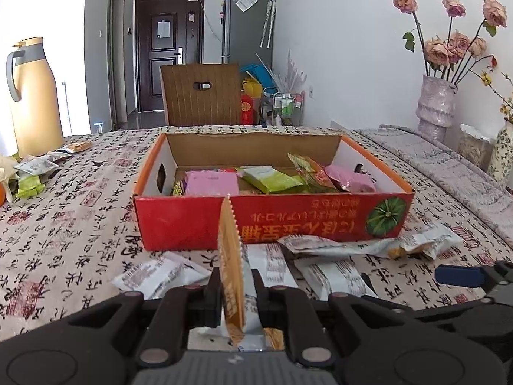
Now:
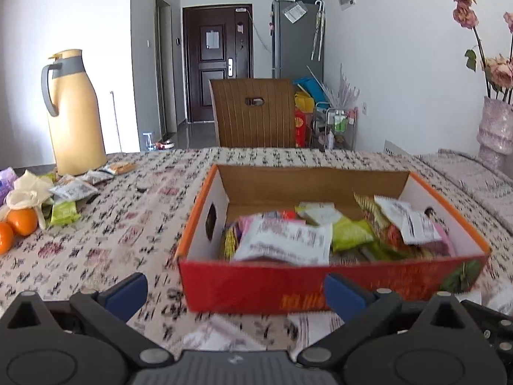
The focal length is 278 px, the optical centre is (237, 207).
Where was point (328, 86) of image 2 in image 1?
[276, 72]
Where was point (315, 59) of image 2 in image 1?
[264, 46]
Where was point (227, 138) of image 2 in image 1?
[175, 120]
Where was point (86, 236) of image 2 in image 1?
[50, 203]
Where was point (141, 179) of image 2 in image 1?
[98, 155]
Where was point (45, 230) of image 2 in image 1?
[12, 203]
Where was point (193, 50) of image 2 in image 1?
[144, 39]
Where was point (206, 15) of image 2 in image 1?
[158, 5]
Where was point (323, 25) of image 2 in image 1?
[273, 14]
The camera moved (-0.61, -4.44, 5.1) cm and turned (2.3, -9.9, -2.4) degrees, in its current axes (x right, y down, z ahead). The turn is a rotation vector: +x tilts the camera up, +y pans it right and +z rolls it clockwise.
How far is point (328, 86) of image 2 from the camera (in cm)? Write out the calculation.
Same point in image 1: (276, 72)
Lens distortion: too large to triangulate
Depth ≈ 256.1 cm
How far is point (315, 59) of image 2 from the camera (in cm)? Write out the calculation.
Same point in image 1: (264, 46)
Lens distortion: too large to triangulate
Depth ≈ 265.7 cm
